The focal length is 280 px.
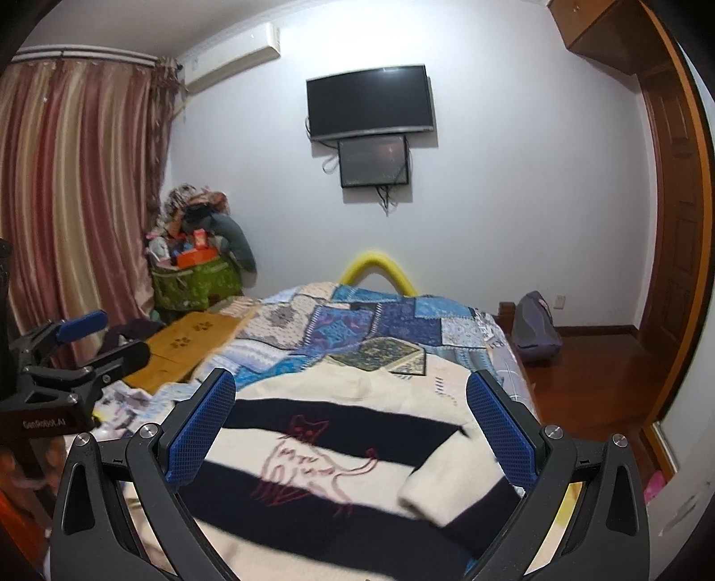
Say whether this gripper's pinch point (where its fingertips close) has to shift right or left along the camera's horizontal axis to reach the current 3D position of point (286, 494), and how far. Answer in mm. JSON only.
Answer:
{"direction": "left", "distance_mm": 70}

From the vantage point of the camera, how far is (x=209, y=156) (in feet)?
5.557

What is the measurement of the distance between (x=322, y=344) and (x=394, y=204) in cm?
106.3

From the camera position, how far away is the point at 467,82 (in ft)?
3.681

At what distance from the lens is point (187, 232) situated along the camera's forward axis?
1660 mm

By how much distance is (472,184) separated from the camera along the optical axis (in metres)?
1.355

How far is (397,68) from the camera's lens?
114.5 centimetres

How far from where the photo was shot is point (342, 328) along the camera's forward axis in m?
0.822

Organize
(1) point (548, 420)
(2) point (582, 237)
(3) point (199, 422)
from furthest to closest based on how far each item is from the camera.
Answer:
(2) point (582, 237) → (1) point (548, 420) → (3) point (199, 422)

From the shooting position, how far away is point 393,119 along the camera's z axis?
1.274 meters

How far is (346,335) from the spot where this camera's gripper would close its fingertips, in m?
0.663

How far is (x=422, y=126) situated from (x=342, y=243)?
2.813 ft

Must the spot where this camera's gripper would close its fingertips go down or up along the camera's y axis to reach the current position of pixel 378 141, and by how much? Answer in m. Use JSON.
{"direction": "up", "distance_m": 0.889}

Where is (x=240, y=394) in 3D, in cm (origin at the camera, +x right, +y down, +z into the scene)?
(-21.1, 19.1, 48.7)

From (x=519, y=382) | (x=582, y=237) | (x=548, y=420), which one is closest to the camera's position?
(x=519, y=382)

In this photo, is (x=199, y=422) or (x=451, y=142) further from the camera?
(x=451, y=142)

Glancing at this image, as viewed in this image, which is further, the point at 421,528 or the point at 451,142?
the point at 451,142

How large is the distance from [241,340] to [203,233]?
112.7cm

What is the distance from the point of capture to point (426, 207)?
1.473 metres

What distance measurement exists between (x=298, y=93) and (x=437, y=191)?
108.4cm

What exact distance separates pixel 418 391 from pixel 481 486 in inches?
8.70

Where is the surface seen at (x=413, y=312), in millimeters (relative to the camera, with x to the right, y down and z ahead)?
(204, 47, 856)

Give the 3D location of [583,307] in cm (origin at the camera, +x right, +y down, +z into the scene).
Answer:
(159.5, 6.9, 137.4)

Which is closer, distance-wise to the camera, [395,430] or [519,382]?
[395,430]

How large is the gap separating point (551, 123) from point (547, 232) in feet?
2.274

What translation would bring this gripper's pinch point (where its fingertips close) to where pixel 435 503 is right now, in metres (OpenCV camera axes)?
(0.091, 0.183, 0.094)

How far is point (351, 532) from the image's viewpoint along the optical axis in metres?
0.195
